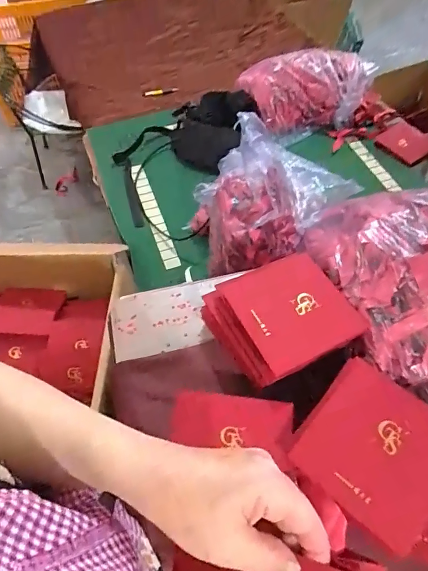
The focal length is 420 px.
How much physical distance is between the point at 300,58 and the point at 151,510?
1327mm

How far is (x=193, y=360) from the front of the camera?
0.594 metres

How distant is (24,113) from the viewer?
5.507ft

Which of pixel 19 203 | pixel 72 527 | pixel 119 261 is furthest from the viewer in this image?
pixel 19 203

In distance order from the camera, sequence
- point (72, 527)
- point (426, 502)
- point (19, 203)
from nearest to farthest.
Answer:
point (72, 527) → point (426, 502) → point (19, 203)

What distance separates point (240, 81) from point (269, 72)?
120mm

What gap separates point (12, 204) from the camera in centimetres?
178.3

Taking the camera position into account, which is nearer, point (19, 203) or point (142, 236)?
point (142, 236)

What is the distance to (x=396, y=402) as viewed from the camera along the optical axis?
0.465 metres

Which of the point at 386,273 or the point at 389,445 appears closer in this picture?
the point at 389,445

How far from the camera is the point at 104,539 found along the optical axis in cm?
25.4

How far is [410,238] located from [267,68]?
2.971 feet

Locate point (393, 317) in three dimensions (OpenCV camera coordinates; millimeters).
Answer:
(230, 41, 539)

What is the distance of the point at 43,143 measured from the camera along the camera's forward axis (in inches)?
82.07

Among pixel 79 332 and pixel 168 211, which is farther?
pixel 168 211

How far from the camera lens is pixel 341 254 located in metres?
0.595

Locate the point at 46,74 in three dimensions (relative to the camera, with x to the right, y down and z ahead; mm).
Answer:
(-800, -1002, 2005)

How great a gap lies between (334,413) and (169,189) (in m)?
0.990

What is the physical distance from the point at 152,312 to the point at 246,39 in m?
1.420

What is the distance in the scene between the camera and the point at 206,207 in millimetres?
1037

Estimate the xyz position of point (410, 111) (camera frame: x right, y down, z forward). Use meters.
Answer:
(0.855, -0.757, 1.828)

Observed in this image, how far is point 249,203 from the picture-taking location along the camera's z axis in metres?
0.784

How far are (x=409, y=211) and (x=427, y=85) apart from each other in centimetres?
152.7
